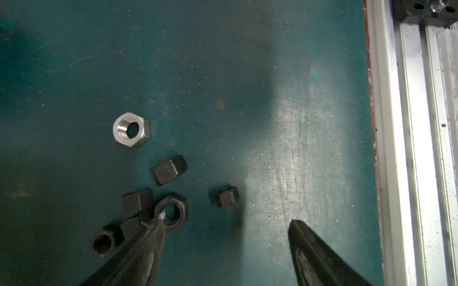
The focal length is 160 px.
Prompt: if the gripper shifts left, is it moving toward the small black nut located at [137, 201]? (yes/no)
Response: Yes.

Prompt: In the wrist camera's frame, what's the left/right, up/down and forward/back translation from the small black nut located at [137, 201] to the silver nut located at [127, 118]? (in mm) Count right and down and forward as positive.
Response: (-14, -55, 13)

